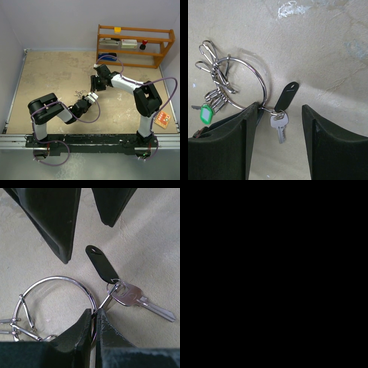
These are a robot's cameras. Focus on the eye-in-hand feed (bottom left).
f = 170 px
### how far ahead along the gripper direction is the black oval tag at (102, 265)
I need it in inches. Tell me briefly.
1.7in forward.

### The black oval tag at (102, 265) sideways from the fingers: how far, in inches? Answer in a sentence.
I'd say 0.2in right.

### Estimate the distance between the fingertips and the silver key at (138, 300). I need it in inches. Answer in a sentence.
The fingertips are 1.5in from the silver key at (138, 300).

